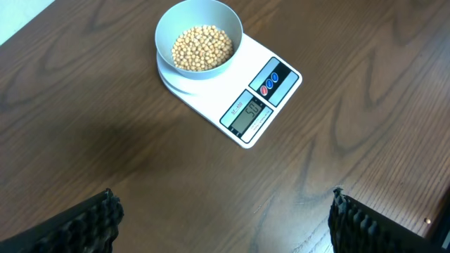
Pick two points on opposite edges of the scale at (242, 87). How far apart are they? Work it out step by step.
Physical size ≈ 15.2 cm
Edges: (196, 111), (252, 38)
Size in the image = √((252 - 196)² + (111 - 38)²) = 92 px
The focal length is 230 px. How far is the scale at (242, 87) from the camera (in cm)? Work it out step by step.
Depth = focal length · physical size / size in the image = 230 · 15.2 / 92 = 38.0 cm
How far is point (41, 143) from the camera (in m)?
0.355
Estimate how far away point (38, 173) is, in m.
0.342
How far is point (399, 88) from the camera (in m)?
0.374
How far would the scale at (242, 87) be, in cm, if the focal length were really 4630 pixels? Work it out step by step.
Depth = focal length · physical size / size in the image = 4630 · 15.2 / 92 = 765.0 cm
